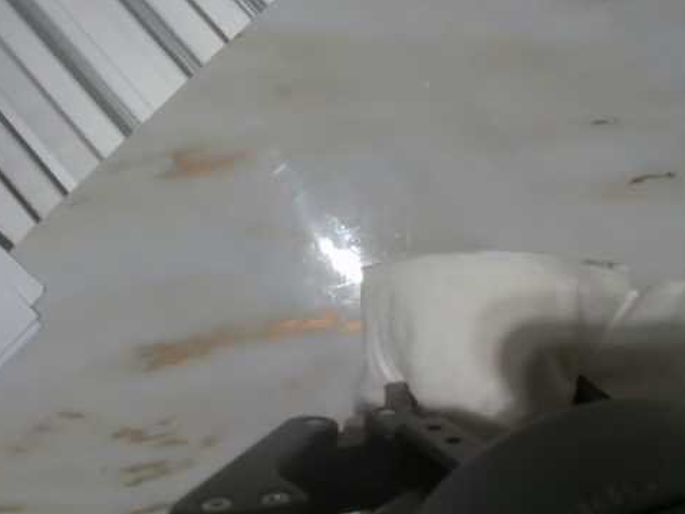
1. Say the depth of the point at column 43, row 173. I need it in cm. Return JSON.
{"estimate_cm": 35.2}
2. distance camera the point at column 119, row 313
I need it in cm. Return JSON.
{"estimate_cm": 34.1}
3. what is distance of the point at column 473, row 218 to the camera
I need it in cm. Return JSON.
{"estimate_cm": 32.4}
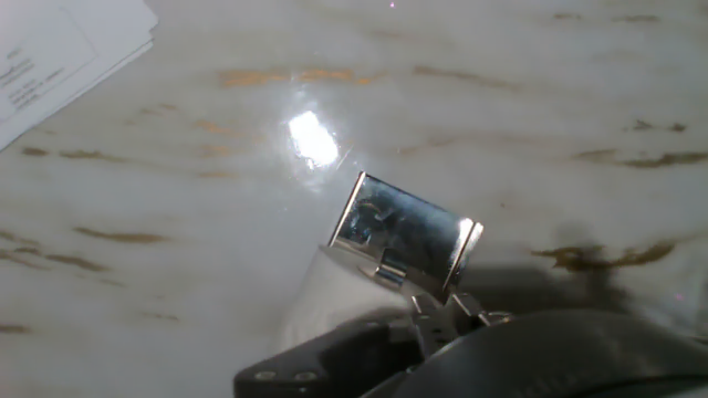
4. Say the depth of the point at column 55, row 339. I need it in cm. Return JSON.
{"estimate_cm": 38.4}
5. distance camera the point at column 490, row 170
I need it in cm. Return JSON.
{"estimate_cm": 38.8}
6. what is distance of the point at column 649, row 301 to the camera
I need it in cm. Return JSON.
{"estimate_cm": 39.0}
